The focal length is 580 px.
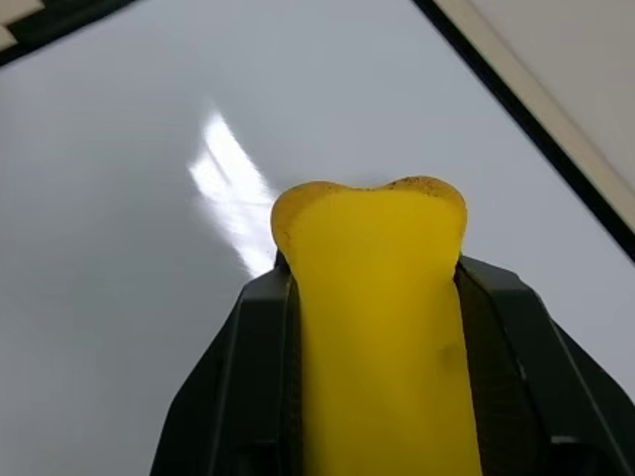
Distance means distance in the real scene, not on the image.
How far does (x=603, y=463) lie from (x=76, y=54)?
0.130 metres

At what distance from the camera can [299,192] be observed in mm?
105

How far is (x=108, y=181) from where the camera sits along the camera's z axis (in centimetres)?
12.4

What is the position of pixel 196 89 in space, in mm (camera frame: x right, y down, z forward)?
(-27, -34, 130)

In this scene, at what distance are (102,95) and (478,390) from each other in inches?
3.97

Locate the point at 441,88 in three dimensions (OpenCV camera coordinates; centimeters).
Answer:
(2.8, -3.4, 13.1)

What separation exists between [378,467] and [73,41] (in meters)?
0.115

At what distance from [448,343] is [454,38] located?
7.7cm

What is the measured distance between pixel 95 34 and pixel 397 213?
0.086 meters

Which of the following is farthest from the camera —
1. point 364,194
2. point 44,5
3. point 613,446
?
point 44,5

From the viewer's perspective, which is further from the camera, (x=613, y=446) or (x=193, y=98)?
(x=193, y=98)

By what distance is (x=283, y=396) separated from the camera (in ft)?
0.225

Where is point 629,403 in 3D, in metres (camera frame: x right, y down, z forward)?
(0.036, 0.019, 0.067)

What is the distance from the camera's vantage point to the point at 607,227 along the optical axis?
123 millimetres

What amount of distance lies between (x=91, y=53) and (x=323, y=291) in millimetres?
85

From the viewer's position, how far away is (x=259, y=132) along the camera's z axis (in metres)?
0.128

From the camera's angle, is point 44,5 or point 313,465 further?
point 44,5

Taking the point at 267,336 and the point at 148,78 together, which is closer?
the point at 267,336

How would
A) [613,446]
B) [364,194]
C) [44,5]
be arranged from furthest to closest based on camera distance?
[44,5] > [364,194] > [613,446]

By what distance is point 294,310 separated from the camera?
8.7cm

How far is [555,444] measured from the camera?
0.062 m

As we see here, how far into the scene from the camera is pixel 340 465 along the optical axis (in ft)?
0.263

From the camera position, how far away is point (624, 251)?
115mm
